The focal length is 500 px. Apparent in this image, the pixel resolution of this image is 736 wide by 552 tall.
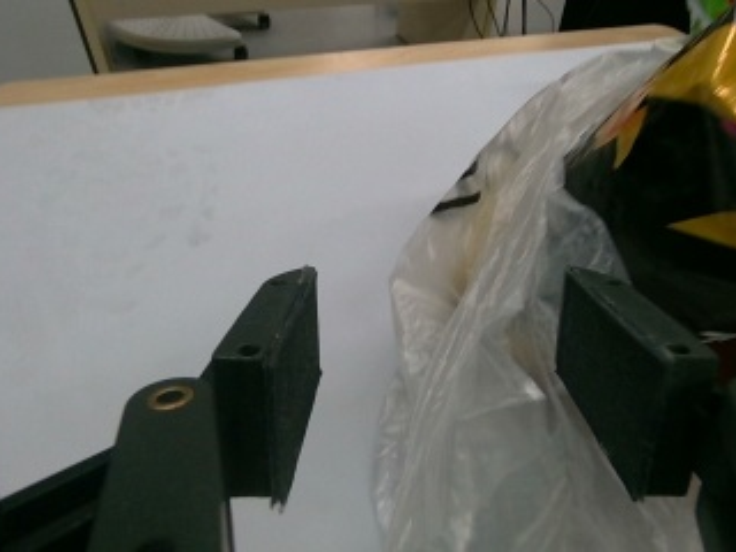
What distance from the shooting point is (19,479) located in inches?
7.21

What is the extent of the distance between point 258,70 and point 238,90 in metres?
0.07

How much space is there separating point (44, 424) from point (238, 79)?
0.32 m

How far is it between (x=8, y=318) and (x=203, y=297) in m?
0.09

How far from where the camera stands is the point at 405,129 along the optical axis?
377mm

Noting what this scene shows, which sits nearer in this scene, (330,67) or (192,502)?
(192,502)

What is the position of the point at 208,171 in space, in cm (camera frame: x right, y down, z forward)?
(-10.1, -6.7, 32.2)

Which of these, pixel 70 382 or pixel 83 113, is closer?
pixel 70 382

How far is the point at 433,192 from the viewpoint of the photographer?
1.059ft

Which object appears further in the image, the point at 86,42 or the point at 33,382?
the point at 86,42

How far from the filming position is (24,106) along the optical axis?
14.25 inches

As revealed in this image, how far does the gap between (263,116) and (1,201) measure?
0.571 feet

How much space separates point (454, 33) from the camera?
172.0 centimetres

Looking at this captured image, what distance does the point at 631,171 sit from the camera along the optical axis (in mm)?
118

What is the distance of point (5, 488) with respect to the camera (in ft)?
0.59

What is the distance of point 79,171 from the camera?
1.030 ft

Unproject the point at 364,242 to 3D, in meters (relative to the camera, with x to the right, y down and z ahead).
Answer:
(-0.002, -0.019, 0.284)
